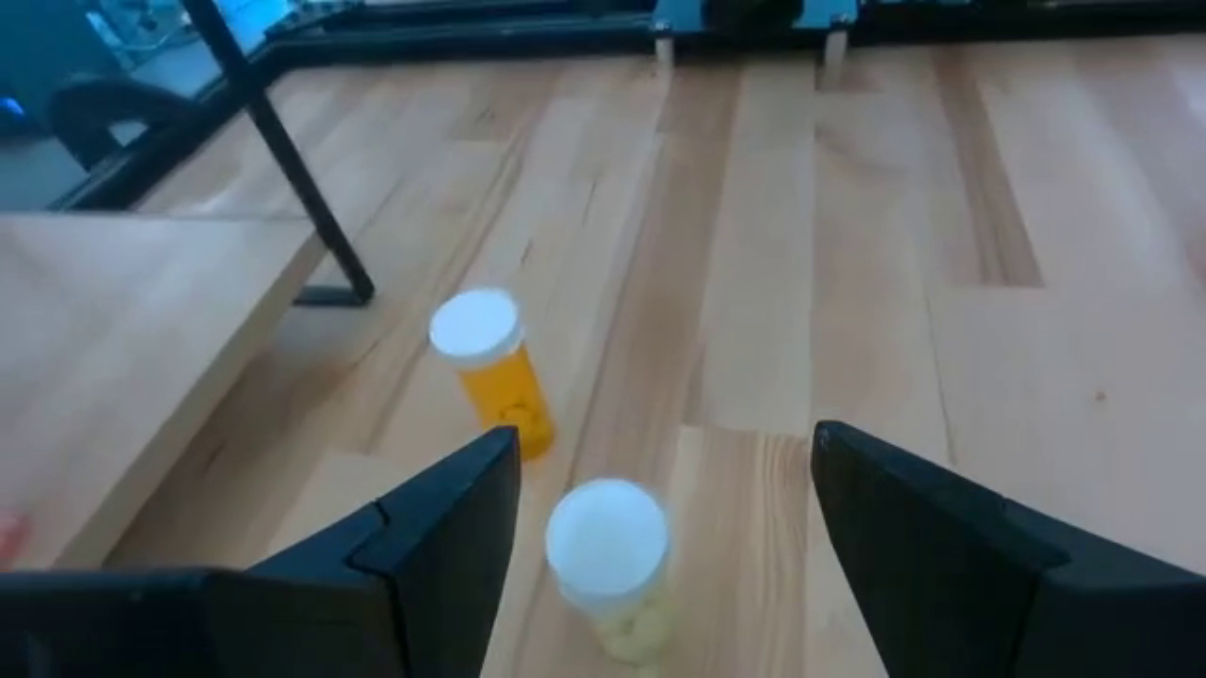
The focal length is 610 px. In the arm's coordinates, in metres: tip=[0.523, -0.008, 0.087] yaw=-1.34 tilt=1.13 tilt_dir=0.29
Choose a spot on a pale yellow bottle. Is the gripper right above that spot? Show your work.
Pale yellow bottle: pixel (611, 562)
Where the gripper would land: (672, 526)
Error right in the image ~ -0.013 m
Error up in the image ~ -0.007 m
Image right, in the arm's axes = (cos(yaw), sin(yaw)) = (cos(-1.34), sin(-1.34)) = (0.229, -0.973)
Image up, in the arm's axes = (-sin(yaw), cos(yaw)) = (0.973, 0.229)
Move = error right * image right + error up * image up = -0.013 * (0.229, -0.973) + (-0.007) * (0.973, 0.229) = (-0.010, 0.011) m
New position = tip + move = (0.523, -0.008) + (-0.010, 0.011) = (0.513, 0.003) m
Length of the move = sqrt((-0.010)**2 + 0.011**2) = 0.015 m
Lined up (within 0.02 m)? 0.015 < 0.02, so yes
